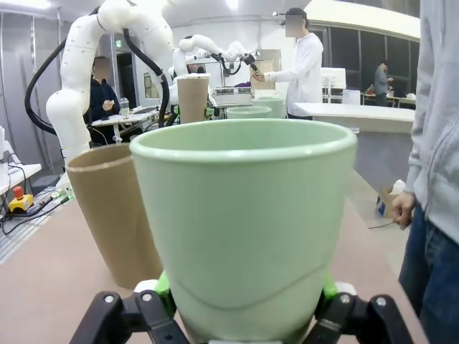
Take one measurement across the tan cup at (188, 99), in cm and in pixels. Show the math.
Physical size ≈ 7.5 cm
Endpoints: (178, 100), (206, 98)
Size in the image = √((206 - 178)² + (100 - 98)²) = 28 px
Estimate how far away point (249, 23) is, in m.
5.277
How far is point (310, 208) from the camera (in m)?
0.066
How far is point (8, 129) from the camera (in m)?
2.387
